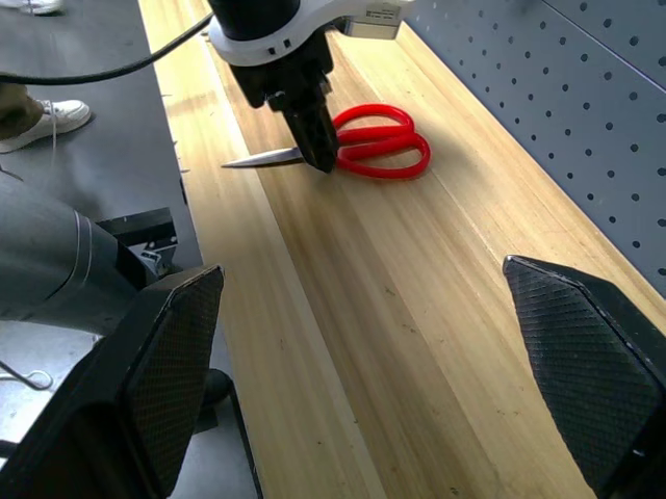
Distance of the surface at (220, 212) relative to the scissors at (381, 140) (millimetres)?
approximately 147 millimetres
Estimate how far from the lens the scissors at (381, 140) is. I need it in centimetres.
approximately 34.0 centimetres
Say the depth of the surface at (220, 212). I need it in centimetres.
approximately 28.4 centimetres
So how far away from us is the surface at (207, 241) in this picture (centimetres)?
approximately 26.7 centimetres
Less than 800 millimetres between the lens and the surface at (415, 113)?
yes
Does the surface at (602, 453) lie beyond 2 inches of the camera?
yes
